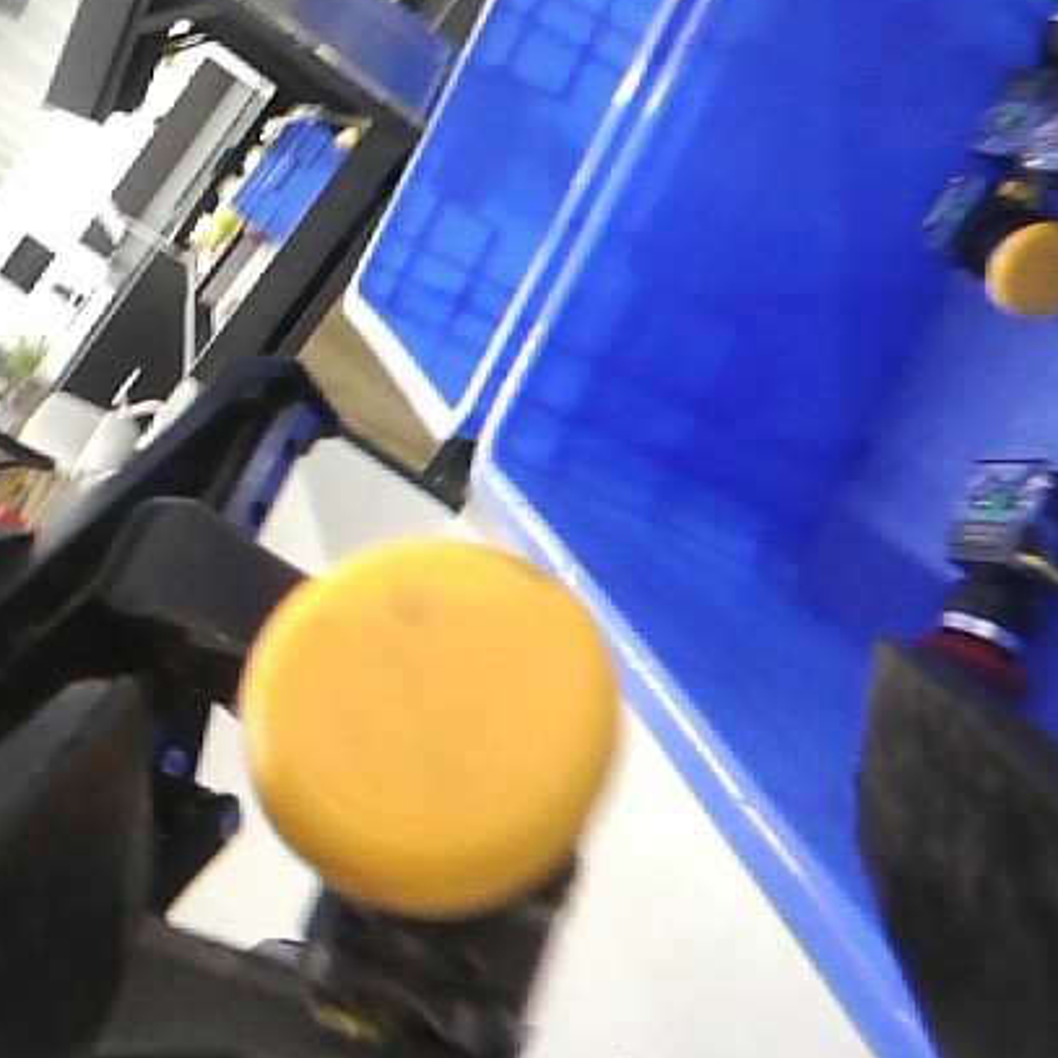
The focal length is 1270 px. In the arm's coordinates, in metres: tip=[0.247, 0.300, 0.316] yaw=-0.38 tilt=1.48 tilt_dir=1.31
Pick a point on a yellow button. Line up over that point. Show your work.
Yellow button: at (430, 687)
Spot straight below the gripper: (503, 757)
Gap right in the picture ≈ -0.002 m
Gap up in the picture ≈ 0.007 m
Picture right, in the arm's axes = (cos(yaw), sin(yaw)) = (cos(-0.38), sin(-0.38)) = (0.929, -0.371)
Picture up, in the arm's axes = (-sin(yaw), cos(yaw)) = (0.371, 0.929)
Move = gap right × picture right + gap up × picture up = -0.002 × (0.929, -0.371) + 0.007 × (0.371, 0.929) = (0.001, 0.007) m
New position = tip + move = (0.247, 0.300) + (0.001, 0.007) = (0.248, 0.307) m
Distance to move = √(0.001² + 0.007²) = 0.007 m
Lined up before the move (within 0.02 m)? 0.007 < 0.02, so yes
